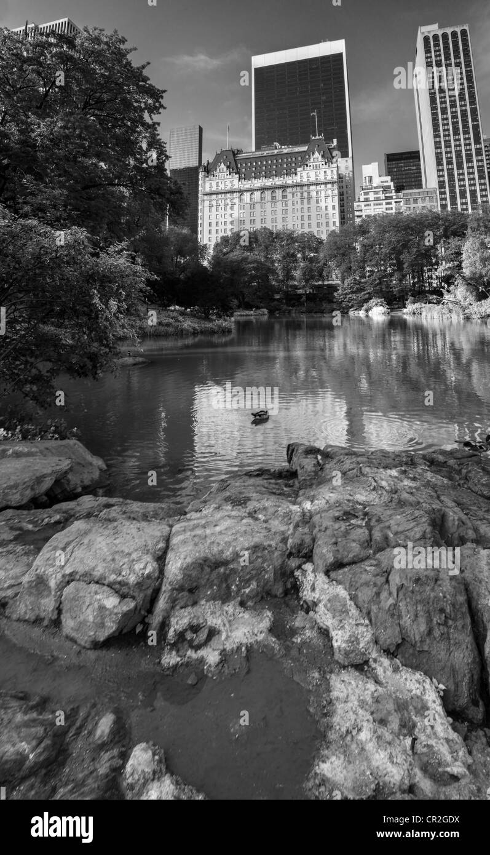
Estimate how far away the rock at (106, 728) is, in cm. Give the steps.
Edges: (112, 712), (97, 744)
Physical span ≈ 33.8 cm
Span in the image = √((112 − 97)² + (744 − 712)²) = 35 px
Focal length ≈ 400 px
Distance = focal length × physical span / span in the image = 400 × 33.8 / 35 = 386.3 cm
